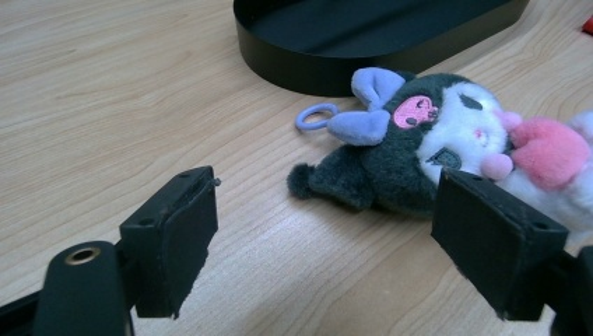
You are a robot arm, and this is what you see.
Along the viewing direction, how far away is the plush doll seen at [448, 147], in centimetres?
12.4 cm.

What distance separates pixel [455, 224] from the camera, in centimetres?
8.3 cm.

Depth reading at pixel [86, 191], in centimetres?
16.2 cm.

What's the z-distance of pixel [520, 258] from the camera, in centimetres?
6.3 cm.

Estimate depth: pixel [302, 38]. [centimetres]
24.8 cm.

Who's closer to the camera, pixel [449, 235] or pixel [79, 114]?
Pixel [449, 235].

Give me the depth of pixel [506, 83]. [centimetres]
21.9 cm.

